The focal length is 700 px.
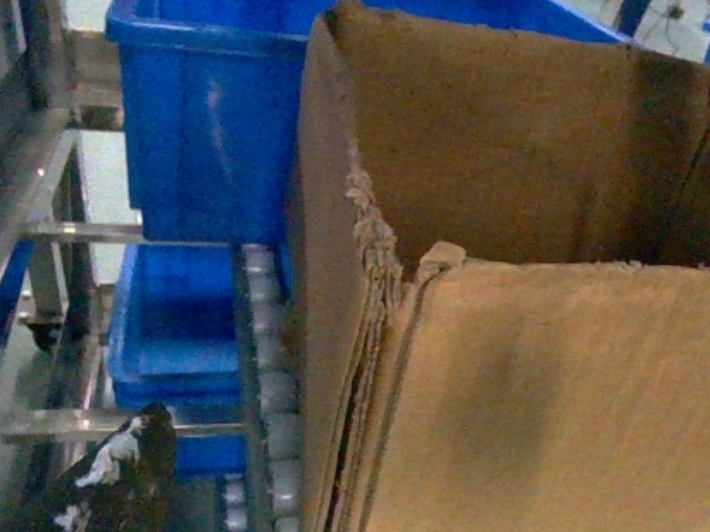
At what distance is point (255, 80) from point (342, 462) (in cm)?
33.6

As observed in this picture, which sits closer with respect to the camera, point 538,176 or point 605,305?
point 605,305

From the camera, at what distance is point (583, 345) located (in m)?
0.203

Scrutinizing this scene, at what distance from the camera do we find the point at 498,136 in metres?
0.506

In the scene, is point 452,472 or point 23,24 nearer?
point 452,472

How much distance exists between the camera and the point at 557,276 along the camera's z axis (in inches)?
7.49

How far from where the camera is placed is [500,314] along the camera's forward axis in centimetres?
19.2

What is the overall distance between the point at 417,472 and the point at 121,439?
14.4cm

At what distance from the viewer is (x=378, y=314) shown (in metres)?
0.191

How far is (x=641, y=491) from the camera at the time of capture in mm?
247

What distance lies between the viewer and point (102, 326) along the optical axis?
3.620ft

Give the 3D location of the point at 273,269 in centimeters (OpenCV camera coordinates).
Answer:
(-5.9, 0.3, 51.8)

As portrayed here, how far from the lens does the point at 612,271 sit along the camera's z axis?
0.633 ft

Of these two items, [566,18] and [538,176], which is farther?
[566,18]

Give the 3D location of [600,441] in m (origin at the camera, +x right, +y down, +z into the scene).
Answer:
(0.081, 0.058, 0.225)

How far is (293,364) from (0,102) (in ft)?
1.359

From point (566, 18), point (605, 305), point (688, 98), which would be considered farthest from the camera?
point (566, 18)

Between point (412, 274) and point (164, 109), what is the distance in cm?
35.9

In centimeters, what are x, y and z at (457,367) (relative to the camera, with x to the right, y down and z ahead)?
(2.9, 2.9, 19.7)

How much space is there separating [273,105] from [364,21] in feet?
0.364

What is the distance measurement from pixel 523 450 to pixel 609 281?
63 millimetres

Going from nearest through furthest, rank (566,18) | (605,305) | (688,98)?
(605,305) → (688,98) → (566,18)

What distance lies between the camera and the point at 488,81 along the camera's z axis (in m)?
0.480
